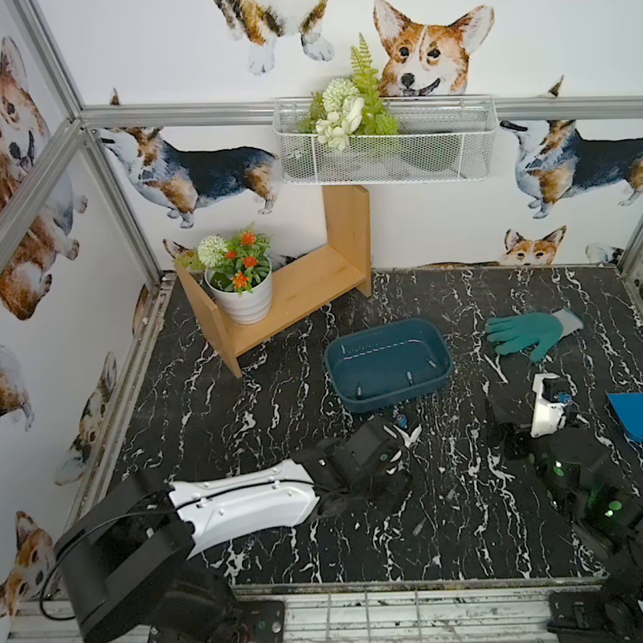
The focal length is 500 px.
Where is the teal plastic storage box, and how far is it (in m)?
(369, 366), 1.076 m
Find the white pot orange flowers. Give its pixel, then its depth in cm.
(238, 275), 94.3 cm
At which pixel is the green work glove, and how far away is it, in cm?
(542, 331), 110.4 cm
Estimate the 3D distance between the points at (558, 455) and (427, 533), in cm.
32.5
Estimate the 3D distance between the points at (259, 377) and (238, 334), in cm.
10.3
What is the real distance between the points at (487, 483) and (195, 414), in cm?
58.0
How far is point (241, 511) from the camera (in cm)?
51.5
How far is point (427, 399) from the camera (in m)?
1.011
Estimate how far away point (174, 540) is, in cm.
43.2
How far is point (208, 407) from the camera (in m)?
1.007
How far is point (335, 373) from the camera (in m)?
1.054
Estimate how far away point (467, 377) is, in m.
1.045
